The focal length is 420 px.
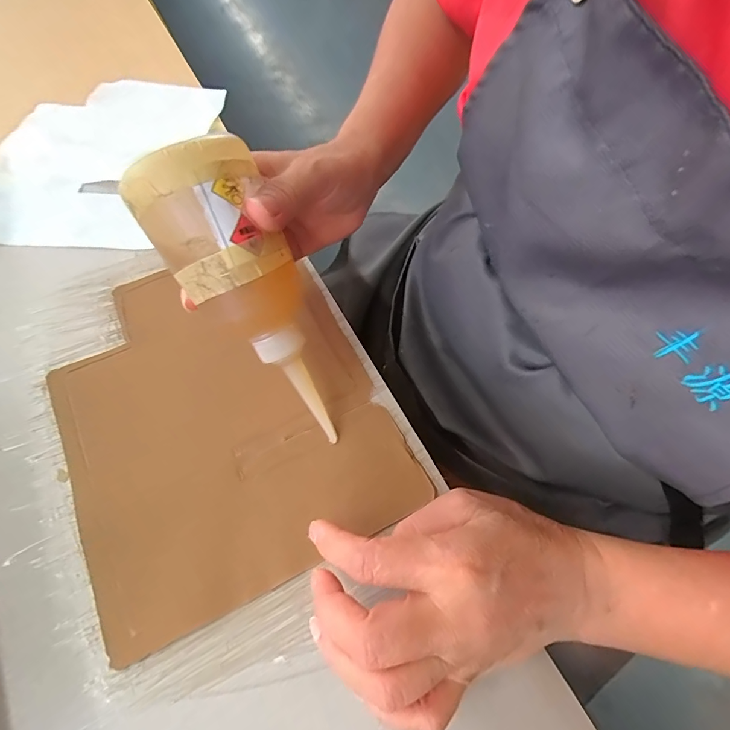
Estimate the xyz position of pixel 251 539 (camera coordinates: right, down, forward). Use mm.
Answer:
(-66, 102, 243)

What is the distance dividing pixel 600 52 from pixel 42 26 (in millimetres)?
685

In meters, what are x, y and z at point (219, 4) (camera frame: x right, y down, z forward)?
(-0.649, -1.612, 1.858)

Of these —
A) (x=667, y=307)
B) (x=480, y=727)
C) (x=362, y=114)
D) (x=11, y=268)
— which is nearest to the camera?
(x=667, y=307)

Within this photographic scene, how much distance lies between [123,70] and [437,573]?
828 millimetres

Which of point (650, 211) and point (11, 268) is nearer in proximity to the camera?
point (650, 211)

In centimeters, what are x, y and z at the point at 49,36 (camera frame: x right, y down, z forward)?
(-40.5, -42.2, 53.3)

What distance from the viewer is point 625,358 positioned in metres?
0.199

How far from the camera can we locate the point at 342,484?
0.857 feet

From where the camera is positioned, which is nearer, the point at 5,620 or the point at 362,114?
the point at 5,620

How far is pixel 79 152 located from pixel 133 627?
441 mm

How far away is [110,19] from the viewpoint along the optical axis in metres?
0.562

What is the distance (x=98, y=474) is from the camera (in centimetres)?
25.6

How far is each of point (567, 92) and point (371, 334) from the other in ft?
0.927

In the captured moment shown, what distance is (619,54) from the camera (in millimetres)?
150

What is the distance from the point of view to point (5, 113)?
59.1 centimetres

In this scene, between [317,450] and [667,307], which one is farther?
[317,450]

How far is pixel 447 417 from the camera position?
324mm

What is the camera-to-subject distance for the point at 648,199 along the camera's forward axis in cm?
15.8

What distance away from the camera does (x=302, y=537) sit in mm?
245

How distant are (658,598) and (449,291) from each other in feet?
0.723

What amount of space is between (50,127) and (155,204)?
0.326 m

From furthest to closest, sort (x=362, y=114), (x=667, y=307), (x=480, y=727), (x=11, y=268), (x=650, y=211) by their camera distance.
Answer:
(x=11, y=268)
(x=362, y=114)
(x=480, y=727)
(x=667, y=307)
(x=650, y=211)
